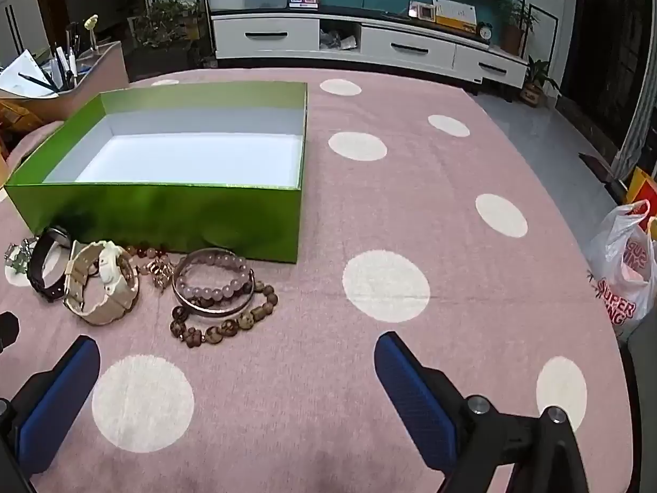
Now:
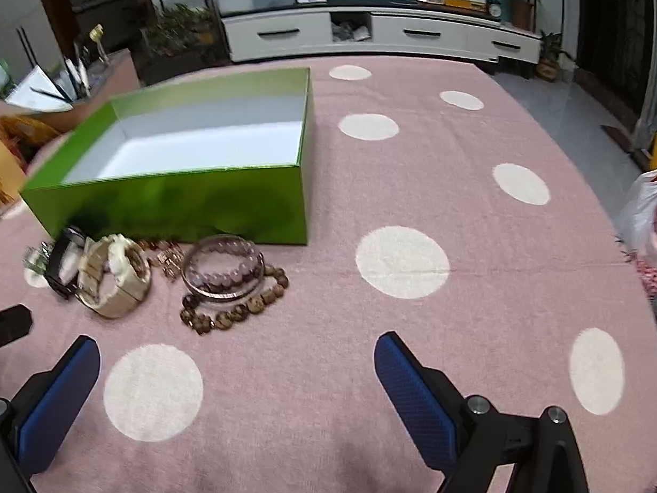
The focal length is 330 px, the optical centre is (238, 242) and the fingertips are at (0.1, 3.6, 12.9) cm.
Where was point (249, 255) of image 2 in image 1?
[241, 271]
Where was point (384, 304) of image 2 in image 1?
[367, 326]
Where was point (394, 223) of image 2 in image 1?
[380, 247]
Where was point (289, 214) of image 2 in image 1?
[280, 232]
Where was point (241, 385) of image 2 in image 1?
[231, 399]
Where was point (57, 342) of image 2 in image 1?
[42, 347]
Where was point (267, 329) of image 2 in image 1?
[256, 345]
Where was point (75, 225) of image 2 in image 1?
[60, 225]
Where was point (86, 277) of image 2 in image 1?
[72, 281]
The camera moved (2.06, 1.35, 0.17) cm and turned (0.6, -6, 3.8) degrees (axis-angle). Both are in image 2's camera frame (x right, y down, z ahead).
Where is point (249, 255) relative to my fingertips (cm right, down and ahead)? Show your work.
Same point in image 1: (241, 271)
Lens distortion: small
Corrected for the turn = (241, 271) rotated by (-0.6, 6, -3.8) degrees = (278, 273)
Parallax in x = 278 - 249 = 29 px
Pixels from centre = 278 - 238 = 40 px
Depth = (focal length × move right - pixels from centre × move ahead) / parallax = (330 × 2.06 - 40 × 0.17) / 29 = (679.8 - 6.8) / 29 = 673 / 29 = 23.2 cm
Right of the camera = (x - centre x) × depth / focal length = (249 - 238) × 23.2 / 330 = 0.8 cm
Down from the camera = (y - centre y) × depth / focal length = (255 - 242) × 23.2 / 330 = 0.9 cm
Offset = (right, down, depth) - fingertips = (0.8, 0.9, 23.2) - (0.1, 3.6, 12.9) = (0.7, -2.7, 10.3) cm
Would the fingertips close on that exact spot? no
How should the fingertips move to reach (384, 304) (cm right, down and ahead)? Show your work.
Same point in image 1: (367, 326)
Lens distortion: large, but it has little effect on this depth
Corrected for the turn = (367, 326) rotated by (-0.6, 6, -3.8) degrees = (415, 324)
Parallax in x = 415 - 384 = 31 px
Pixels from centre = 415 - 238 = 177 px
Depth = (focal length × move right - pixels from centre × move ahead) / parallax = (330 × 2.06 - 177 × 0.17) / 31 = (679.8 - 30.09) / 31 = 649.71 / 31 = 21.0 cm
Right of the camera ≈ 10.1 cm
Down from the camera ≈ 4.3 cm
Offset = (right, down, depth) - fingertips = (10.1, 4.3, 21.0) - (0.1, 3.6, 12.9) = (10.0, 0.7, 8.1) cm
Would the fingertips close on that exact spot? no
